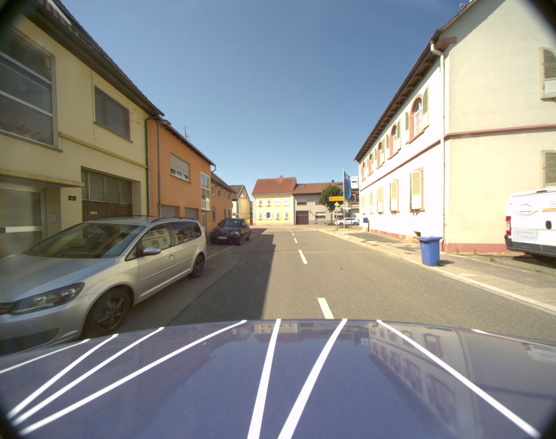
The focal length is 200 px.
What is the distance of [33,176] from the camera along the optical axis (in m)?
5.00

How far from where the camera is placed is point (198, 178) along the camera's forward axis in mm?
15417

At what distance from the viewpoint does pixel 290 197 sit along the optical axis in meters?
44.5

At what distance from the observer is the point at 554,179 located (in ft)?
22.3

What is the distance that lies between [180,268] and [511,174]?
11278 millimetres

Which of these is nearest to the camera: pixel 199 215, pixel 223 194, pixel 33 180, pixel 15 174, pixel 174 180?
pixel 15 174

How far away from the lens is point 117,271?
290 cm

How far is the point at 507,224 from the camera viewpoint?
633cm

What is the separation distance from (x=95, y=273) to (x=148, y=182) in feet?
26.5

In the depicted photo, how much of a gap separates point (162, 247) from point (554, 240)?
9.66 meters

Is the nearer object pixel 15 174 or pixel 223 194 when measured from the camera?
pixel 15 174

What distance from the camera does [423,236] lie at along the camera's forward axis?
931 cm

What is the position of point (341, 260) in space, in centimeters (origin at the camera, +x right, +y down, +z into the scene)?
(245, 155, 770)

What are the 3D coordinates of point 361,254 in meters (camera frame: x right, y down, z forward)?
(3.86, 1.52, 9.18)

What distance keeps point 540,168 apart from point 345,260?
750 cm

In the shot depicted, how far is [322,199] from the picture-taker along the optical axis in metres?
39.6

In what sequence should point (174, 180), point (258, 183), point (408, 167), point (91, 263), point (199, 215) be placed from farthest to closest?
1. point (258, 183)
2. point (199, 215)
3. point (174, 180)
4. point (408, 167)
5. point (91, 263)

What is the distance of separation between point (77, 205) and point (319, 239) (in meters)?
13.4

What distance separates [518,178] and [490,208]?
4.54 ft

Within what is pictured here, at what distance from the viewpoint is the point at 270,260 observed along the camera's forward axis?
8.00 m

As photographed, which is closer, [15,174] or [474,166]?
[15,174]

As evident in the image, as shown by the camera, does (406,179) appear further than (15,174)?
Yes

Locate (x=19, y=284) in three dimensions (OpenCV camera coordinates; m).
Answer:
(-3.11, 0.75, 2.34)
